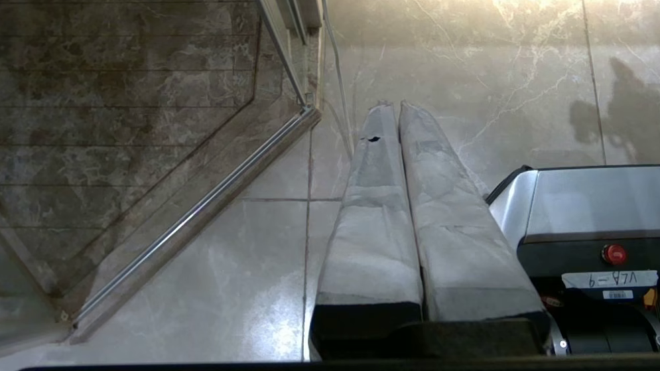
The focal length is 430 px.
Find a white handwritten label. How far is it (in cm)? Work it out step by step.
Location: (615, 279)
Endpoints: (562, 281), (657, 278)
Size in the image = sqrt((657 - 562)**2 + (281 - 278)**2) = 95 px
True size ~ 11.7 cm
Depth = focal length * true size / size in the image = 430 * 11.7 / 95 = 53.0 cm
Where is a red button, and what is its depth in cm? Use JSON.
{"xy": [613, 250], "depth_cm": 52.3}
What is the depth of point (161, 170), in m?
0.769
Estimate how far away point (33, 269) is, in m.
0.731
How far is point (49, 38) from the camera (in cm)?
83.3
